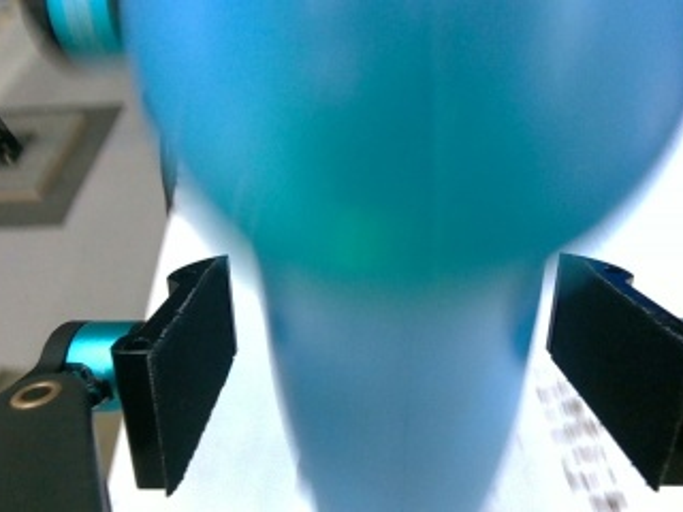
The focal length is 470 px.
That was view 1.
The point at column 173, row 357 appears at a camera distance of 7.0 centimetres.
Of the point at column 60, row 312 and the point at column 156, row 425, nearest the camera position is the point at column 156, row 425.
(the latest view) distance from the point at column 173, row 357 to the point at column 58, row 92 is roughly 215.9 centimetres
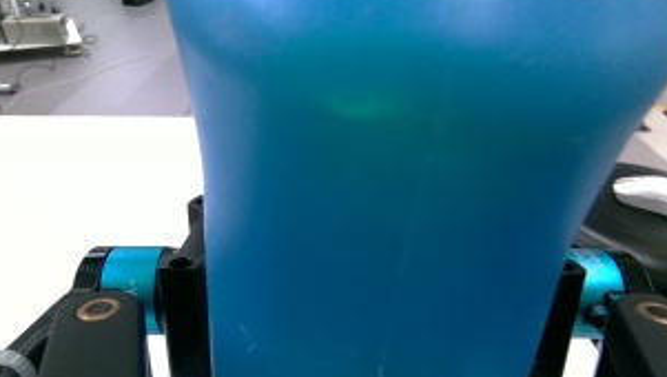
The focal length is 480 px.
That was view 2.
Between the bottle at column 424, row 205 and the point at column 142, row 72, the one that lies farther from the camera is the point at column 142, row 72.
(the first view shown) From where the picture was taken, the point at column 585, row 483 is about 21.8 centimetres away.
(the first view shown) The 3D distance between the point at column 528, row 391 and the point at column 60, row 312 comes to 118.9 centimetres.
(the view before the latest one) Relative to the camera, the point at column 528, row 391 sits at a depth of 24.8 centimetres.
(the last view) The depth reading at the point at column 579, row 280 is 8.5 centimetres.
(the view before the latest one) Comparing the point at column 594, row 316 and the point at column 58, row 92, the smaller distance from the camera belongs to the point at column 594, row 316.
